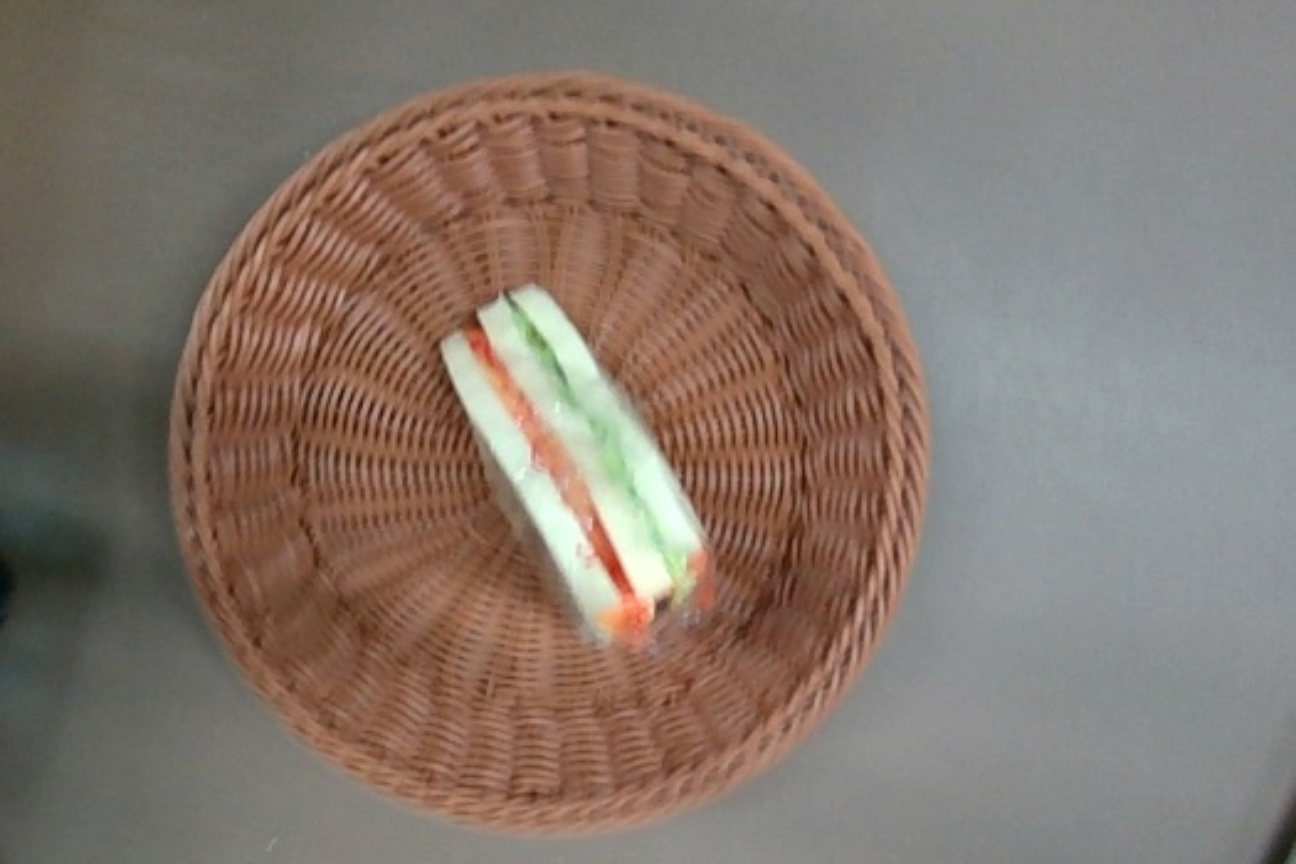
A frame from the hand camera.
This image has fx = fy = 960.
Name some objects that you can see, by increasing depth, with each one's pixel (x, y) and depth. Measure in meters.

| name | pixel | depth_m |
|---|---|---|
| wrapped sandwich | [615, 527] | 0.311 |
| brown wicker basket | [344, 541] | 0.422 |

